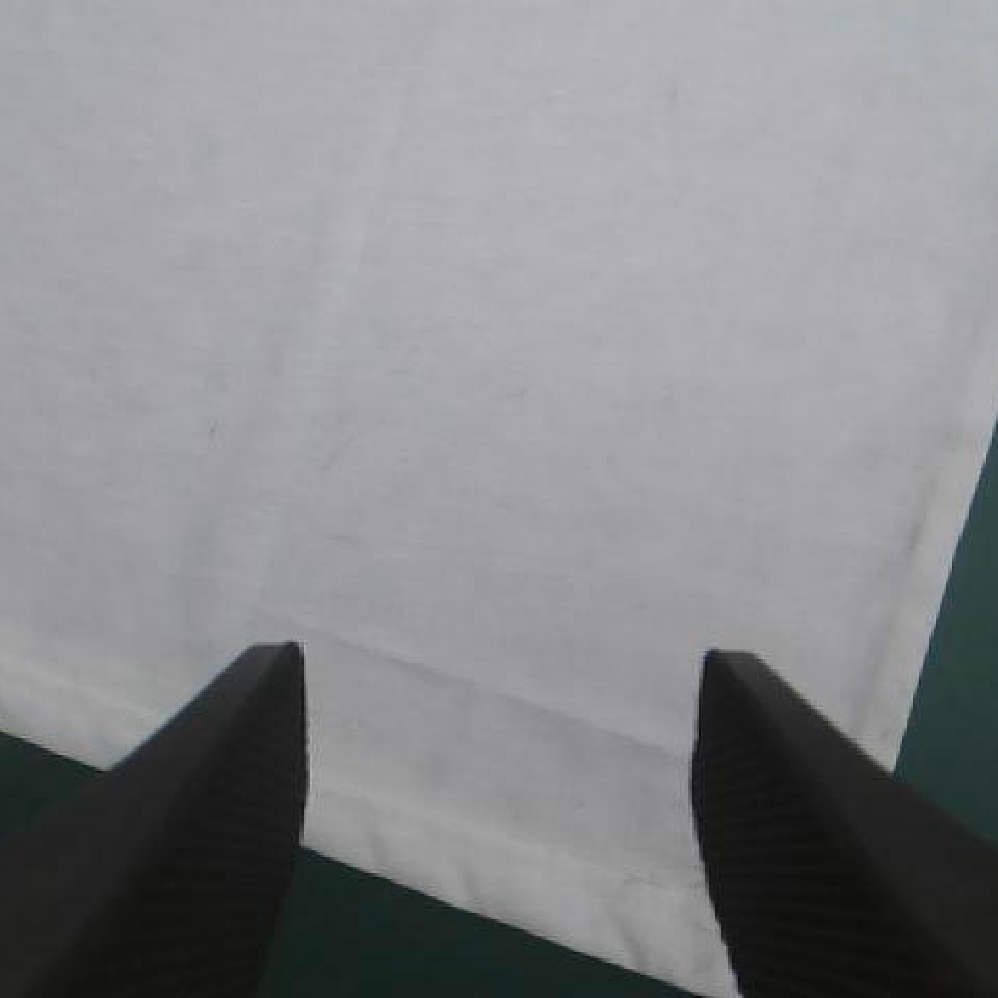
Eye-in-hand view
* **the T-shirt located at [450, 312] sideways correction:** left by 0.012 metres
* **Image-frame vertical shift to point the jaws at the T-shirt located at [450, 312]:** up
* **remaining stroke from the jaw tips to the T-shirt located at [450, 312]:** 0.158 metres
